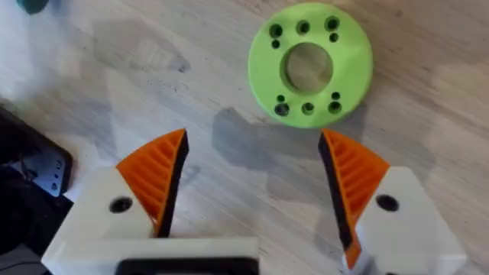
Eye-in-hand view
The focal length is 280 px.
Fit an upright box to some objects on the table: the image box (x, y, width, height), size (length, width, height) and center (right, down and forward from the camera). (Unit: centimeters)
green ring: [248, 3, 125, 125]; [8.7, 8.7, 2.2]; [4.9, -5.3, 21.3] cm

